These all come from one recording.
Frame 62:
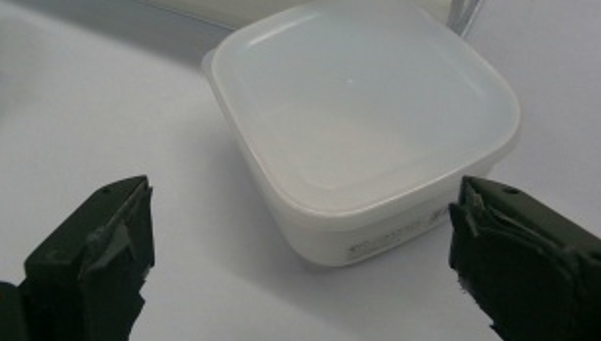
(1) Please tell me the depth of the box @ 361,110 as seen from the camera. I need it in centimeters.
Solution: 18.6
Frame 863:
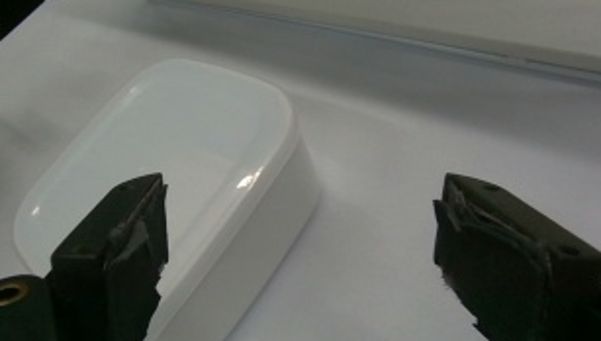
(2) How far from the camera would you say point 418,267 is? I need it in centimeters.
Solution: 19.2
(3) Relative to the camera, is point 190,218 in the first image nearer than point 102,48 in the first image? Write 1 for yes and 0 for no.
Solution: 1
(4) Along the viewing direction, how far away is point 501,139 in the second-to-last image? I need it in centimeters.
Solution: 17.4
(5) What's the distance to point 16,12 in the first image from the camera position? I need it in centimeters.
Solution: 35.7
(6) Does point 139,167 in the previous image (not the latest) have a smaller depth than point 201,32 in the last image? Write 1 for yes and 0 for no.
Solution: 1
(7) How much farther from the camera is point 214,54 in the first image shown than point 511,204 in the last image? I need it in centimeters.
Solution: 13.1
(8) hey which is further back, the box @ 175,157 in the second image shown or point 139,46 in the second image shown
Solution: point 139,46 in the second image shown
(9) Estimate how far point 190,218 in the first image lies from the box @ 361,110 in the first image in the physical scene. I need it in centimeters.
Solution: 11.4
